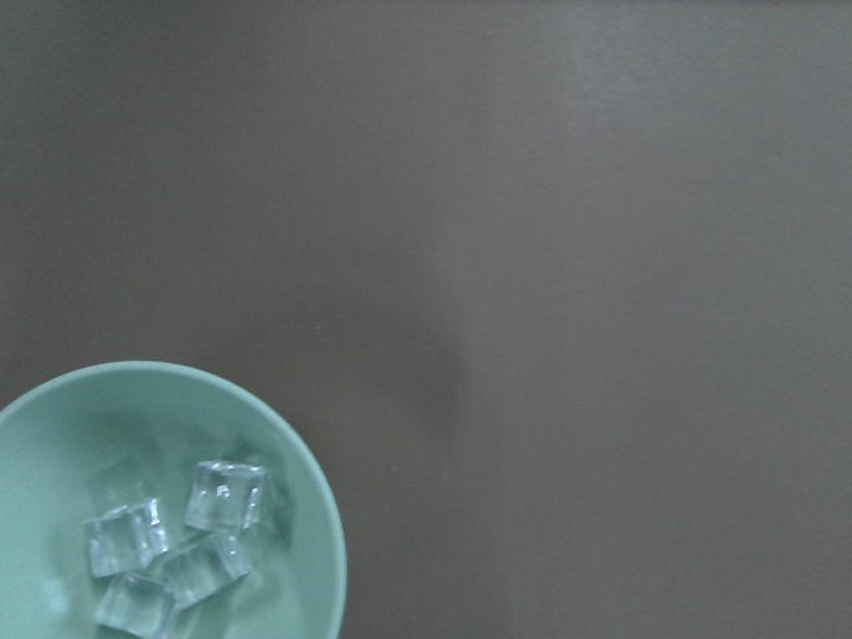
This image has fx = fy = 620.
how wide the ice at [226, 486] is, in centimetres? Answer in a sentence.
To fit around the ice at [226, 486], the fingers should spread 2.6 centimetres.
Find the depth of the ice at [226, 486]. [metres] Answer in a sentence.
Relative to the camera, the ice at [226, 486] sits at a depth of 0.244 metres.
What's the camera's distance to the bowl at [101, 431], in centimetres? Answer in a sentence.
Measured from the camera, the bowl at [101, 431] is 23.3 centimetres away.
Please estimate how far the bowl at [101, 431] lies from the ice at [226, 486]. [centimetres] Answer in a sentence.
Between the bowl at [101, 431] and the ice at [226, 486], the distance is 5.1 centimetres.
